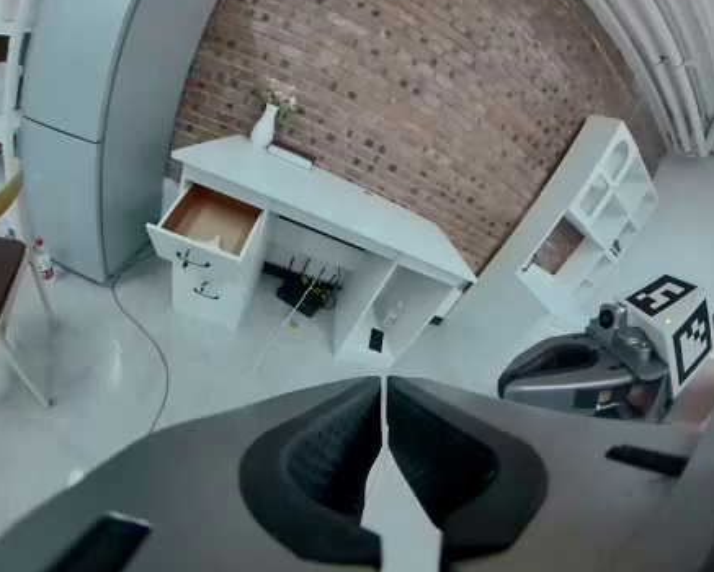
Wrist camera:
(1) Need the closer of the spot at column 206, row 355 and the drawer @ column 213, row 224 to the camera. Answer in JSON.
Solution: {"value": "drawer @ column 213, row 224"}
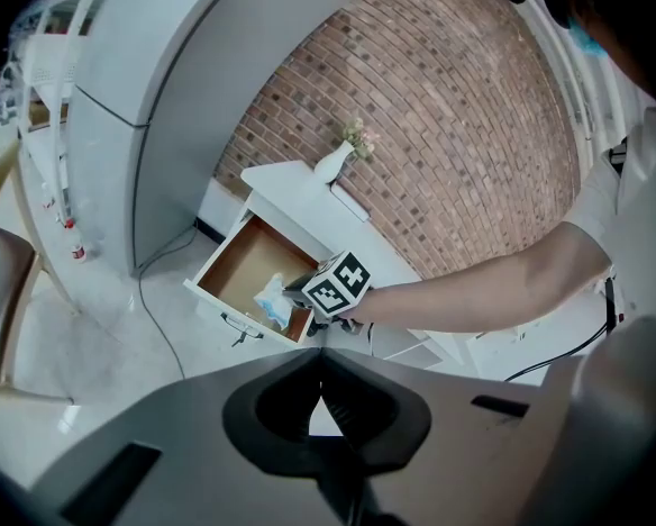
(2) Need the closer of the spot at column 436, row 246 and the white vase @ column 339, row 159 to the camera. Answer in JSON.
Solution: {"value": "white vase @ column 339, row 159"}
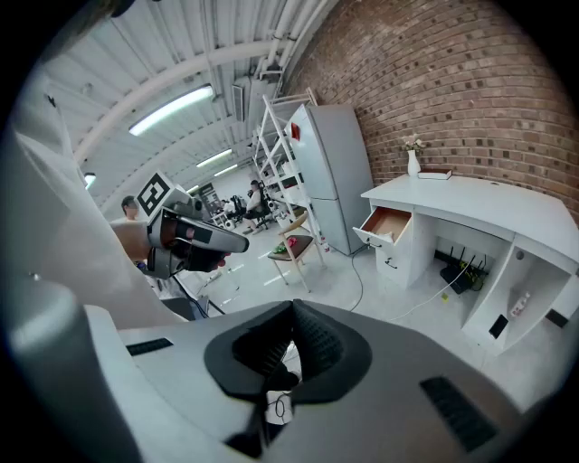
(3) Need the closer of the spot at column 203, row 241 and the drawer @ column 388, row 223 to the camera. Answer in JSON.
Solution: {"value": "spot at column 203, row 241"}
